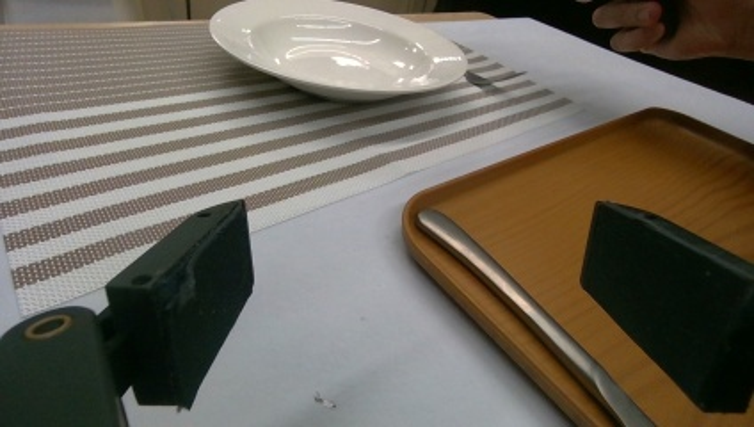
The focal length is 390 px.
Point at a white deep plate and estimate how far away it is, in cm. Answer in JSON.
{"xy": [349, 52], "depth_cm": 37.6}
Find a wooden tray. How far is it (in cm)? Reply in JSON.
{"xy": [653, 162], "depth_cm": 31.5}
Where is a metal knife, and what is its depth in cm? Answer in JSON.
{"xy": [438, 226], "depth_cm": 20.1}
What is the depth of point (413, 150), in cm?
27.4
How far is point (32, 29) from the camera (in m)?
0.316
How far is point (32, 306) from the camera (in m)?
0.143
